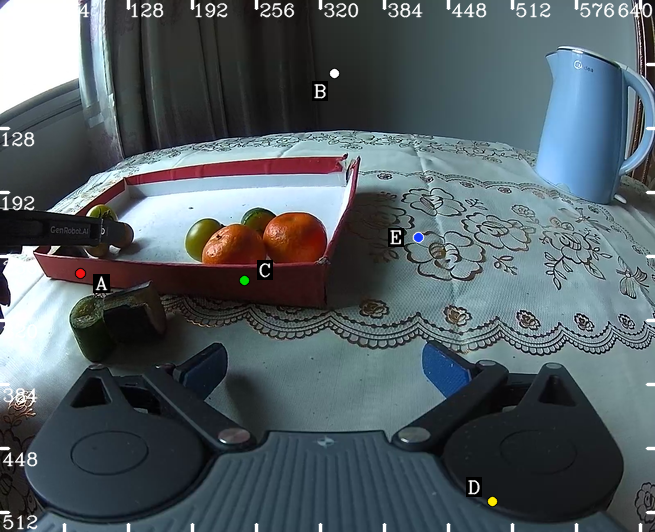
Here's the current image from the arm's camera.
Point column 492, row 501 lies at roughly 3.4 centimeters from the camera.
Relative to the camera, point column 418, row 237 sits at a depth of 24.3 centimeters.
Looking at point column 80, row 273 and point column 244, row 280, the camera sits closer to point column 244, row 280.
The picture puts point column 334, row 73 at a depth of 106.3 centimeters.
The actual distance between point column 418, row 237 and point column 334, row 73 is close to 113.2 centimeters.
